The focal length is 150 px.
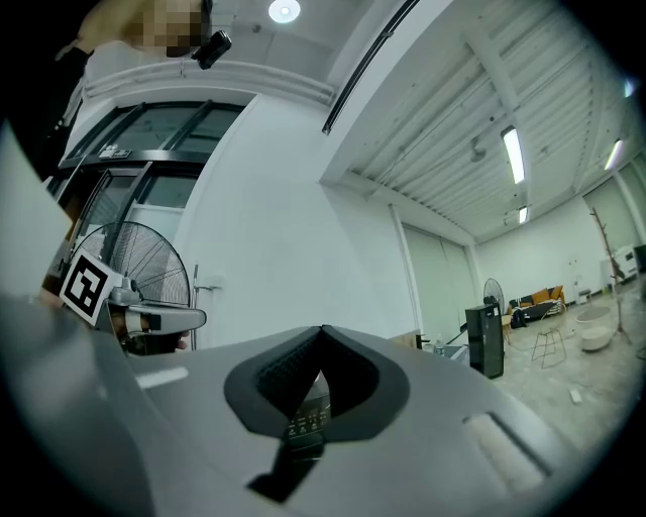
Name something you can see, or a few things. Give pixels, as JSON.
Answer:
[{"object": "dark control panel", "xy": [305, 425]}]

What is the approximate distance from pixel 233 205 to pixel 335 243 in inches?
37.22

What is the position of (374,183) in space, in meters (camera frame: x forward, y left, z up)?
(1.899, -0.701, 0.955)

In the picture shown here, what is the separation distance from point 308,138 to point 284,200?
1.253 meters

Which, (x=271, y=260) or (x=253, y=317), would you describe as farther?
(x=271, y=260)

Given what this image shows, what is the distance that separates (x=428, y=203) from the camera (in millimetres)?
2325

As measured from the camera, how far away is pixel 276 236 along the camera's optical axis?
1.184m

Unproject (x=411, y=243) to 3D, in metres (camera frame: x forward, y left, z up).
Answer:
(2.271, -1.429, 0.163)

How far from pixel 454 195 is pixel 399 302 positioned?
7.180 ft

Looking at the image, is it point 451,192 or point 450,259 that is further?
point 450,259

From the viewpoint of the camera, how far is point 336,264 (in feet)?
4.384

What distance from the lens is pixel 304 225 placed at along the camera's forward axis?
133.2cm

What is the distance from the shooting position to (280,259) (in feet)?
3.730

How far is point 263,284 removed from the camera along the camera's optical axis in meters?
1.025

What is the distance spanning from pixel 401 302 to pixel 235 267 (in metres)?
1.625

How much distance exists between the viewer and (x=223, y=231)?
1018 millimetres

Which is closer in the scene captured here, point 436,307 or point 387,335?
point 387,335

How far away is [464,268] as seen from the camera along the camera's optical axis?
10.326 ft
